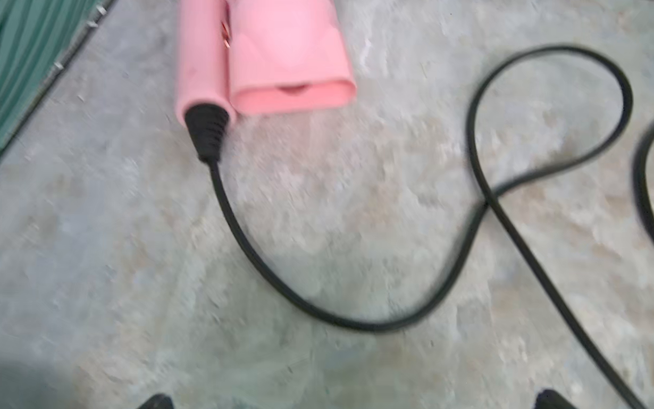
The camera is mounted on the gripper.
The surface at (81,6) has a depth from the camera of 332 millimetres.
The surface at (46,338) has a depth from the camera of 177 millimetres.
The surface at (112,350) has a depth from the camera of 174 millimetres.
